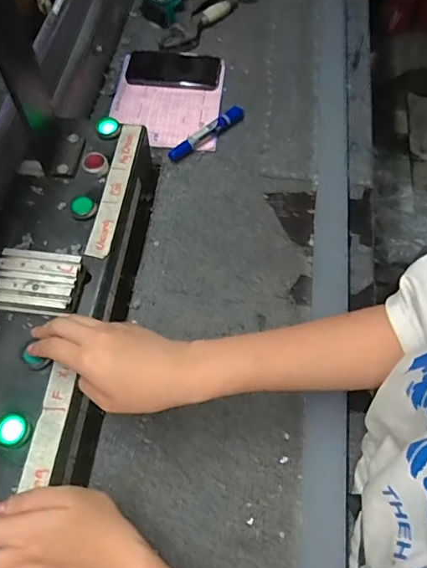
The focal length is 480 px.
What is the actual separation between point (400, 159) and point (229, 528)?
1654mm

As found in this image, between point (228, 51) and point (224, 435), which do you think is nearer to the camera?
point (224, 435)

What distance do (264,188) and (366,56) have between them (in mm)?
319

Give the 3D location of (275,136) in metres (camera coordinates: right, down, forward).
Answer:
(0.088, -0.211, 0.675)

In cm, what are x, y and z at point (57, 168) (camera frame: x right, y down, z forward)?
(-17.9, -13.2, 53.5)

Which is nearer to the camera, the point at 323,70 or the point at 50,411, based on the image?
the point at 50,411

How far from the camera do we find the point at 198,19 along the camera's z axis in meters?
0.78

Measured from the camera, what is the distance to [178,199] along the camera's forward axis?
0.63 meters

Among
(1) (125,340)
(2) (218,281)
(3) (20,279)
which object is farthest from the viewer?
(2) (218,281)

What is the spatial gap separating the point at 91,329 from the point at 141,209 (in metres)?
0.25

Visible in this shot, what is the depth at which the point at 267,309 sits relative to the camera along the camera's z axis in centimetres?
55.8

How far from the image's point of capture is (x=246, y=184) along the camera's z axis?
2.102ft

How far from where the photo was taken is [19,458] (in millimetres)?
400

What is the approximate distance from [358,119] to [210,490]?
55.0 cm

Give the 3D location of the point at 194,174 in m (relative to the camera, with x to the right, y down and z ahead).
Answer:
(-0.026, -0.151, 0.648)

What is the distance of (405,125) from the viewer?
6.133ft

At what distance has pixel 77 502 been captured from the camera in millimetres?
379

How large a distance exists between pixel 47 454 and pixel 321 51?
0.72 m

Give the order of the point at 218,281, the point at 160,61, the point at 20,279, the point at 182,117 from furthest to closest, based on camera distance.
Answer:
the point at 160,61, the point at 182,117, the point at 218,281, the point at 20,279

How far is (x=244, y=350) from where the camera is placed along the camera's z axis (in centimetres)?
40.0

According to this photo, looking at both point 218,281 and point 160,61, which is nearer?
point 218,281

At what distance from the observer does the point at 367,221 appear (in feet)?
2.03

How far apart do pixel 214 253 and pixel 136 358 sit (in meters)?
0.24
